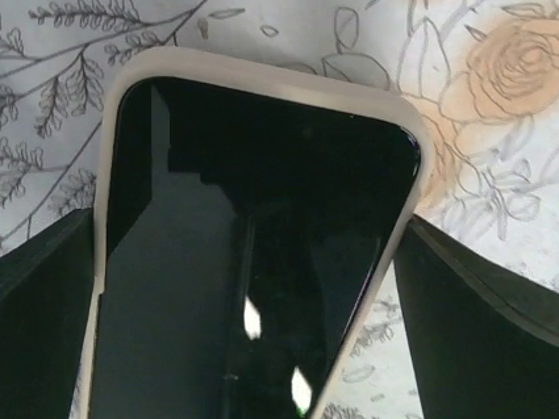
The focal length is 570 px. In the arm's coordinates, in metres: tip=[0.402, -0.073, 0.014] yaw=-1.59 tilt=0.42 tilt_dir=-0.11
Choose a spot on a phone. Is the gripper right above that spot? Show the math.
Phone: at (265, 164)
Going straight down, the gripper lands at: (249, 221)
Error right in the image ≈ 0.003 m
Error up in the image ≈ 0.021 m
Image right, in the arm's axes = (cos(yaw), sin(yaw)) = (cos(-1.59), sin(-1.59)) = (-0.019, -1.000)
Image up, in the arm's axes = (-sin(yaw), cos(yaw)) = (1.000, -0.019)
Move = error right × image right + error up × image up = 0.003 × (-0.019, -1.000) + 0.021 × (1.000, -0.019) = (0.021, -0.003) m
New position = tip + move = (0.402, -0.073) + (0.021, -0.003) = (0.423, -0.076) m
Length of the move = √(0.021² + (-0.003)²) = 0.021 m
Lined up (within 0.02 m)? 0.021 ≥ 0.02, so no
